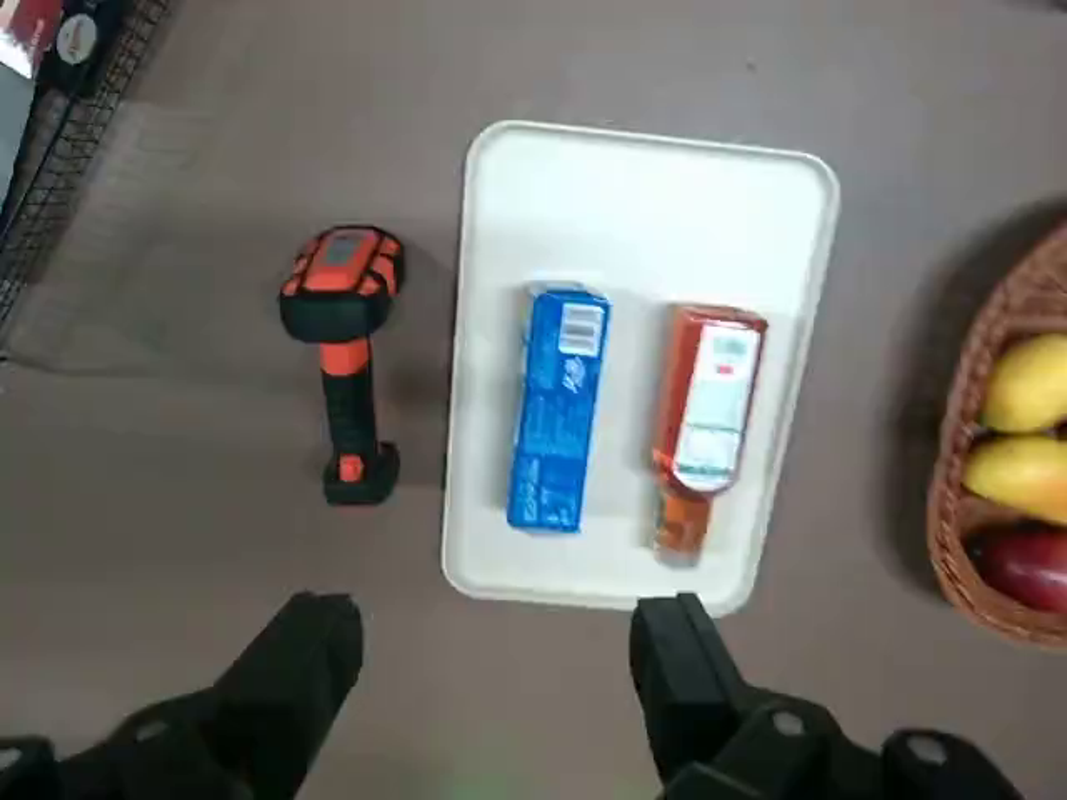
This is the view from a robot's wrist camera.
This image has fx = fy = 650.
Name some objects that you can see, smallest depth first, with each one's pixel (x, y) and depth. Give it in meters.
- orange black power drill: [345, 282], 0.402 m
- blue box: [567, 329], 0.434 m
- black wire basket: [65, 129], 0.442 m
- red bottle: [707, 394], 0.444 m
- yellow mango: [1027, 385], 0.444 m
- brown wicker basket: [1031, 299], 0.462 m
- yellow mango: [1027, 475], 0.463 m
- white tray: [652, 224], 0.469 m
- red apple: [1027, 565], 0.493 m

